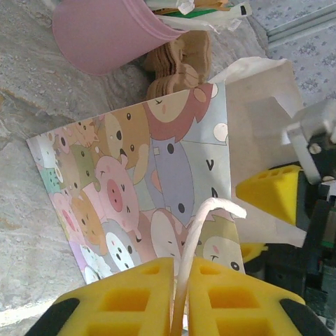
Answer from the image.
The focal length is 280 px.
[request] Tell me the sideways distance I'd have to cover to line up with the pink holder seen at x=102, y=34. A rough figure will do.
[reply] From here, 9 centimeters to the left.
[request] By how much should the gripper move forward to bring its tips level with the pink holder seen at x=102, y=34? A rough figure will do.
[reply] Estimated 27 centimeters.
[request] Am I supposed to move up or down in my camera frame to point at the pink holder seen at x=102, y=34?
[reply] The answer is up.
